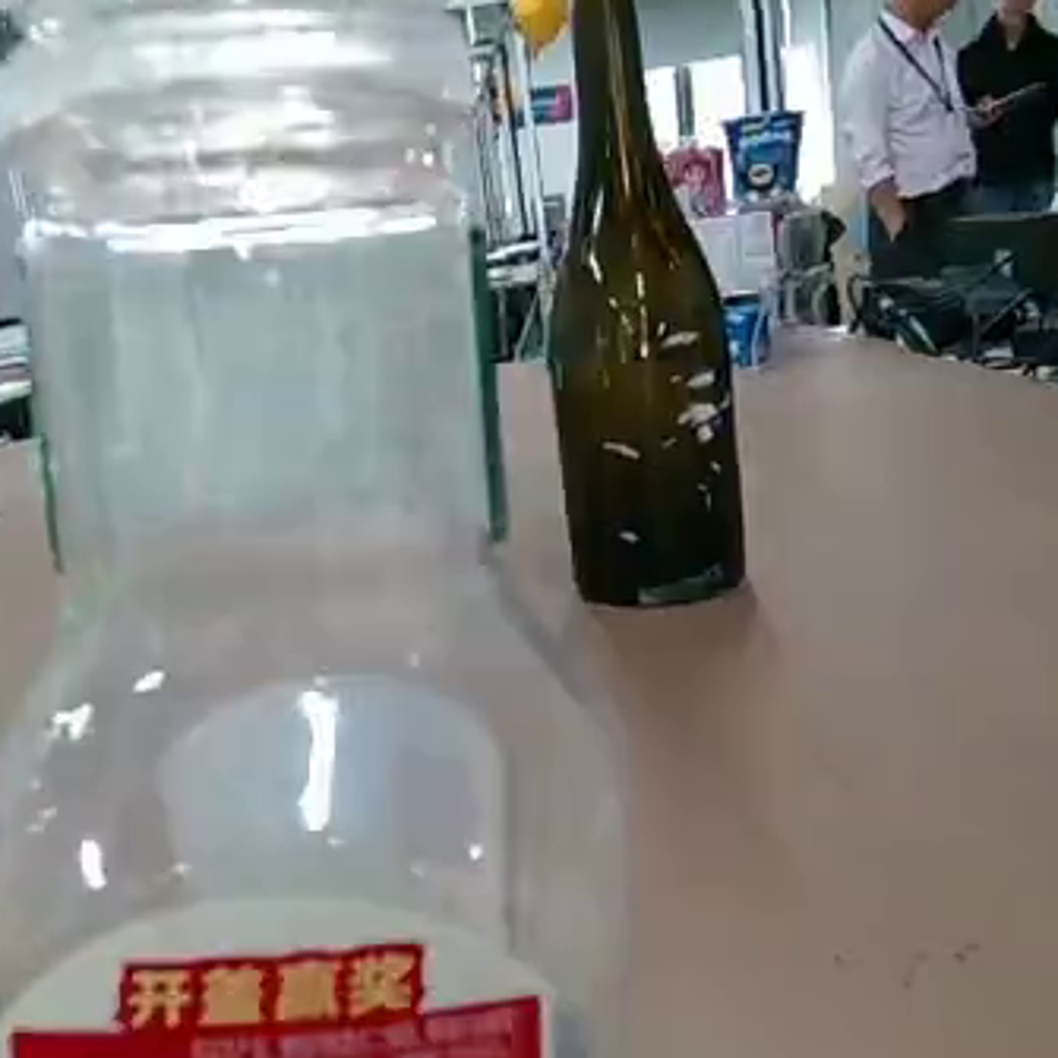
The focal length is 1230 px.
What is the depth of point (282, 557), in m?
0.098
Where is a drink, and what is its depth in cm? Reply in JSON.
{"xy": [298, 885], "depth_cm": 9.0}
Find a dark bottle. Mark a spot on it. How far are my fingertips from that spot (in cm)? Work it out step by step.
Where the fingertips would meet: at (373, 1049), depth ~ 15.6 cm
Dark bottle: at (636, 330), depth ~ 55.4 cm
Forward = object depth - fingertip depth = 55.4 - 15.6 = 39.8 cm
Right of the fingertips ~ 9.7 cm
Down from the fingertips ~ -18.7 cm
Distance = sqrt(forward**2 + right**2 + down**2) = sqrt(39.8**2 + 9.7**2 + (-18.7)**2) = 45.0 cm
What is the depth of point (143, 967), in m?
0.089
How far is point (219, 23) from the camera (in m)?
0.091
